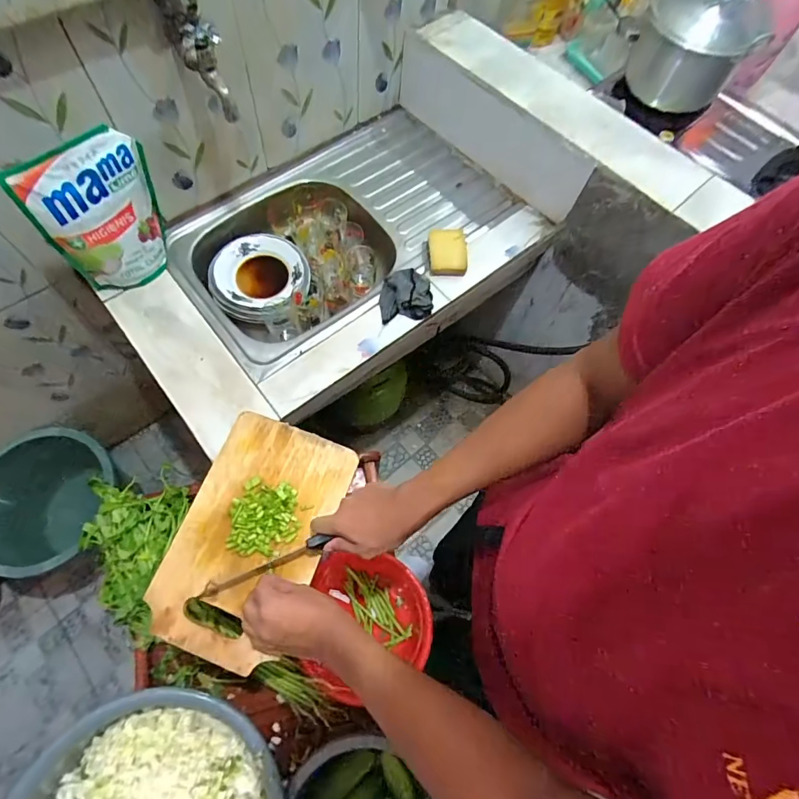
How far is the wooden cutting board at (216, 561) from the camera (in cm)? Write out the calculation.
Edges: (301, 429), (197, 657)
Actual span ≈ 31.8 cm
Span in pixels = sqrt((301 - 197)^2 + (657 - 429)^2) = 251 px
Focal length ≈ 450 px
Depth = focal length * actual span / span in pixels = 450 * 31.8 / 251 = 57.0 cm
